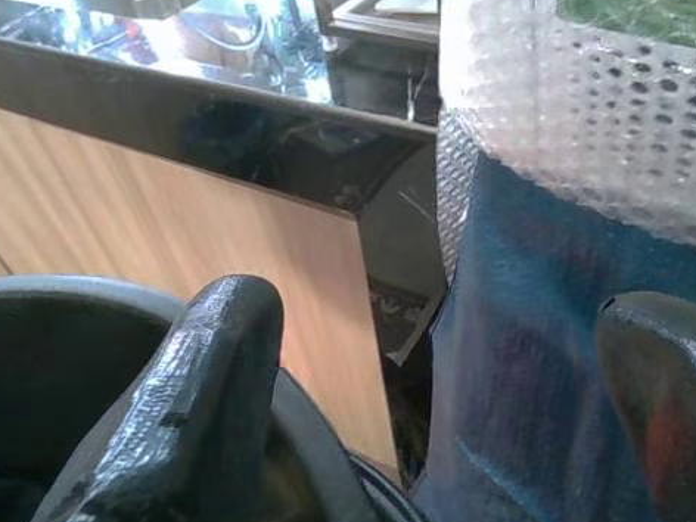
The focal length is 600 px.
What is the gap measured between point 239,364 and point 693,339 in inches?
2.26

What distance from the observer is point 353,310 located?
57.5cm

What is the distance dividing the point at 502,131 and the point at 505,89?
0.019 m

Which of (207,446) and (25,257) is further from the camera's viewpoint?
(25,257)

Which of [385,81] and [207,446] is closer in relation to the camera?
[207,446]

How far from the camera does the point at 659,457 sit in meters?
0.080

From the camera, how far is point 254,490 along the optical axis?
0.082m

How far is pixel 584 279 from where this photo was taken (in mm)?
228

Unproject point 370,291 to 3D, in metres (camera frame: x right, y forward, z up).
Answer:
(0.020, 0.535, -0.027)

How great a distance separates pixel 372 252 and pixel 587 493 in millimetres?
261

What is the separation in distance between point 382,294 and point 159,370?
0.463m

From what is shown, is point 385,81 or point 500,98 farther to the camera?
point 385,81

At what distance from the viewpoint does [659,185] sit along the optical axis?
0.173m

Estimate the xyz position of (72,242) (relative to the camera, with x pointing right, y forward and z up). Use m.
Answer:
(-0.389, 0.871, 0.026)

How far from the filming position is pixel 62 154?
0.727 metres

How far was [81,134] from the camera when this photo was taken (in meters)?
0.661

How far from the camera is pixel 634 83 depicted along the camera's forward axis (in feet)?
0.509
